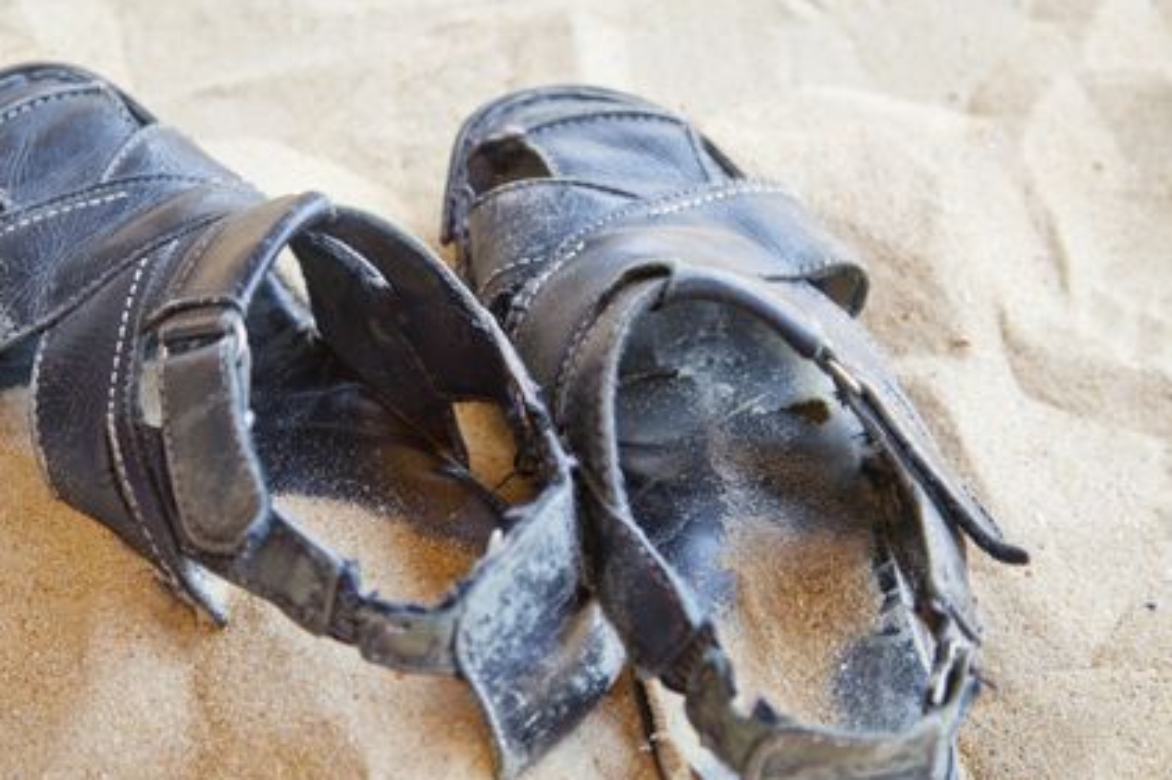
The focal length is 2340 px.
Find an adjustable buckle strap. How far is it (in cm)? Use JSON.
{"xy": [209, 423], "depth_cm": 56.8}
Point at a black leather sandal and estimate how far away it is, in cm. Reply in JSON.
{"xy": [740, 481], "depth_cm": 65.1}
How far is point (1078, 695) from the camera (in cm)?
63.6
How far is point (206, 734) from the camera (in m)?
0.605
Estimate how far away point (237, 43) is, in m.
0.823
